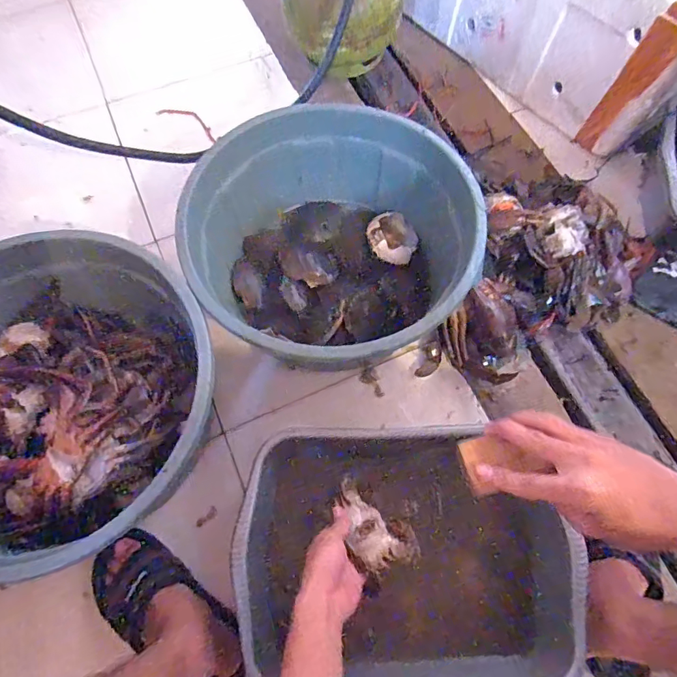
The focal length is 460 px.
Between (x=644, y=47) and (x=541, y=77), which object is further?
(x=541, y=77)

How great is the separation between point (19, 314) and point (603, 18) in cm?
104.4

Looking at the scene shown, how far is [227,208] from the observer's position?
0.76 metres

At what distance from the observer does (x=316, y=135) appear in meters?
0.75

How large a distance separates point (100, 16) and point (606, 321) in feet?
4.22

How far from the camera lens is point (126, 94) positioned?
99.7 centimetres

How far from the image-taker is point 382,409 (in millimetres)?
735

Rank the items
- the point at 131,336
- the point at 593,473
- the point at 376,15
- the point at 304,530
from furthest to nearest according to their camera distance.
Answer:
1. the point at 376,15
2. the point at 131,336
3. the point at 304,530
4. the point at 593,473

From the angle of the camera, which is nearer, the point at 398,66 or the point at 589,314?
the point at 589,314

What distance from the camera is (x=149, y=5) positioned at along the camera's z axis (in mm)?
1104

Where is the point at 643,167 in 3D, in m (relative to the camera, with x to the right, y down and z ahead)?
(0.564, -0.315, 0.849)

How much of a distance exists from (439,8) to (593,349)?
80.1 cm

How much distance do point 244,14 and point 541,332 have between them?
3.229 feet

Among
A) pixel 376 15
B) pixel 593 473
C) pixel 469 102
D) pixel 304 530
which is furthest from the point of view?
pixel 469 102

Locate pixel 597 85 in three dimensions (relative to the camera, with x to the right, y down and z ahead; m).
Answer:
(0.471, -0.461, 0.836)

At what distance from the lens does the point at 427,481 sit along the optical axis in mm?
592

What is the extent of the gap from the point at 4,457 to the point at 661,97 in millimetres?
1126

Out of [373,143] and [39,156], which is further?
[39,156]

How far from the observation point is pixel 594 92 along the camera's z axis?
84.8 cm

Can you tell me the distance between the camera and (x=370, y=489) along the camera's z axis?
0.58 m

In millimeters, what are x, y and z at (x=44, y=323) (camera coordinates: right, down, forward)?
(-447, -22, 698)

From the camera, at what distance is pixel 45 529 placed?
526mm

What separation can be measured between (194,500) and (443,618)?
37.4 cm
